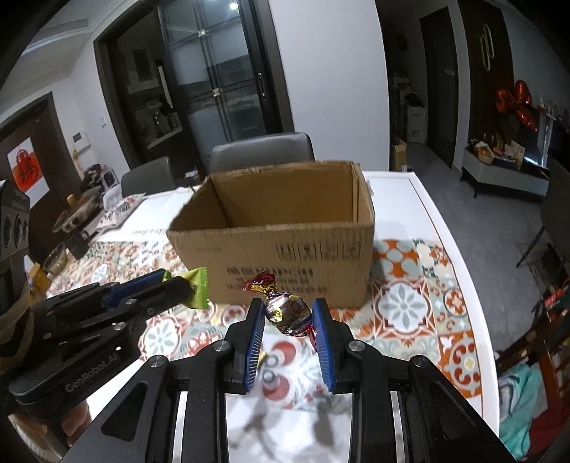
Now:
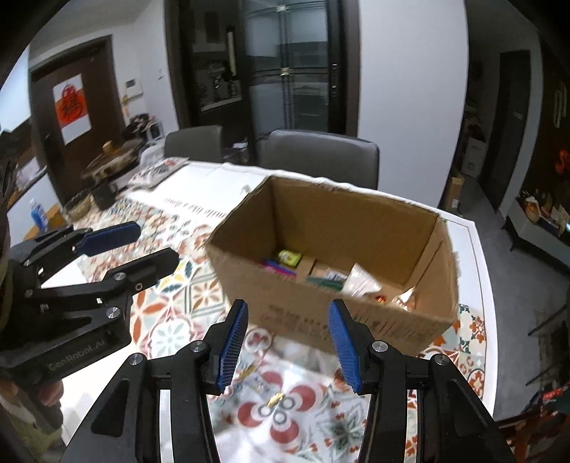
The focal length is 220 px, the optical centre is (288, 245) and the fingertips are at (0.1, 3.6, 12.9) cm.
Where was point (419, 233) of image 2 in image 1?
[343, 182]
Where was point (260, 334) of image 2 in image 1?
[234, 309]
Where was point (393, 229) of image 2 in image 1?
[319, 187]
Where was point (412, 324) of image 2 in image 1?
[336, 238]
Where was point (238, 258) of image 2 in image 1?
[192, 231]
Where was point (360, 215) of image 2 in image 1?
[289, 184]
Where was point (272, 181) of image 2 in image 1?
[212, 180]
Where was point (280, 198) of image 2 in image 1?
[223, 192]
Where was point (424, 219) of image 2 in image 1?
[341, 170]
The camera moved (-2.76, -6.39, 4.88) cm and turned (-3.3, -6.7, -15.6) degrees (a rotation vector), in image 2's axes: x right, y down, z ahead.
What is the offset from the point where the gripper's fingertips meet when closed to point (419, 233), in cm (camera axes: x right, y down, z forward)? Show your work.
In image 1: (343, 182)
Lens distortion: noticeable, but triangulation still works here
Without the rotation = (343, 182) rotated by (3.3, 6.7, 15.6) degrees = (390, 187)
Disparity in y = 187 - 233 = -46 px
Pixels from centre = 187 - 245 = -58 px
Depth = (focal length * move down - pixels from centre * move ahead) / disparity = (220 * (-6.39) - (-58) * 4.88) / (-46) = (-1405.8 - (-283.04)) / (-46) = -1122.76 / (-46) = 24.4 cm
Right of the camera ~ 16.7 cm
Down from the camera ~ -1.5 cm
From the fingertips = (right, down, depth) - fingertips = (16.7, -1.5, 24.4) - (0.1, 3.6, 12.9) = (16.6, -5.1, 11.5) cm
Between the fingers? no
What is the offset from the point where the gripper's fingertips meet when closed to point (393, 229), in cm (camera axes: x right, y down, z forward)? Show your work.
In image 1: (319, 187)
Lens distortion: small
Without the rotation = (319, 187) rotated by (3.3, 6.7, 15.6) degrees = (363, 186)
Disparity in y = 186 - 229 = -43 px
Pixels from centre = 186 - 245 = -59 px
Depth = (focal length * move down - pixels from centre * move ahead) / disparity = (220 * (-6.39) - (-59) * 4.88) / (-43) = (-1405.8 - (-287.92)) / (-43) = -1117.88 / (-43) = 26.0 cm
Right of the camera ~ 13.5 cm
Down from the camera ~ -2.0 cm
From the fingertips = (right, down, depth) - fingertips = (13.5, -2.0, 26.0) - (0.1, 3.6, 12.9) = (13.4, -5.6, 13.1) cm
Between the fingers? no
